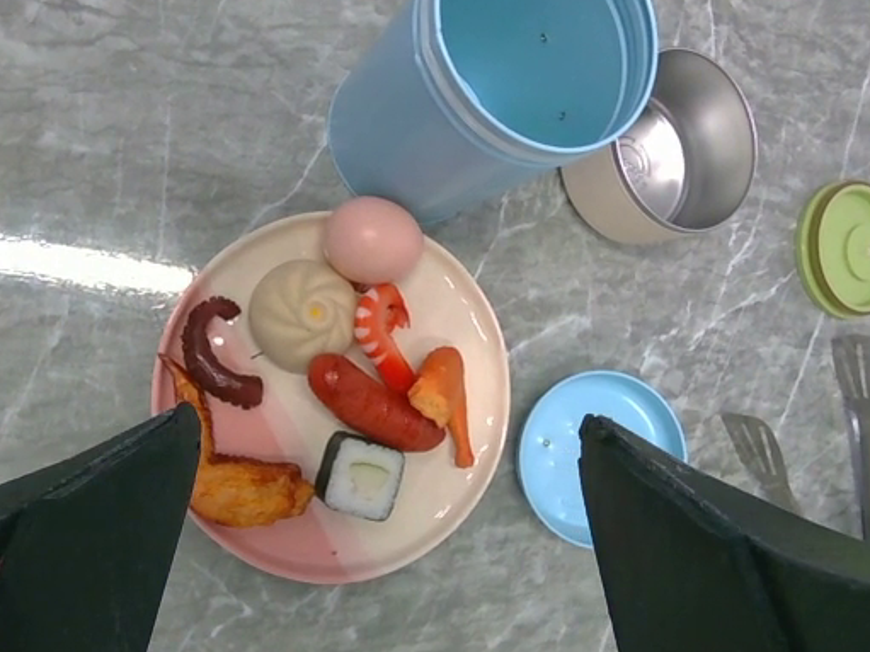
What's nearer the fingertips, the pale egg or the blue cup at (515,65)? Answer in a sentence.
Between the pale egg and the blue cup at (515,65), the closer to the fingers is the pale egg.
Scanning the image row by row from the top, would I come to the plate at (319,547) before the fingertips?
No.
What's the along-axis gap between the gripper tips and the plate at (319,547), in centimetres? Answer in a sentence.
The approach-axis offset between the TCP and the plate at (319,547) is 7.0 cm.
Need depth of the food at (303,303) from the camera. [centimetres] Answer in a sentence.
Relative to the camera, the food at (303,303) sits at a depth of 34.0 cm.
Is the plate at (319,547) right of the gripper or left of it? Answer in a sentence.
From the hand's current position, the plate at (319,547) is to the left.
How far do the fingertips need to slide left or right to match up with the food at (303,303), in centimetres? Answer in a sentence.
The TCP must translate sideways to align with the food at (303,303), by 5.2 cm to the left.
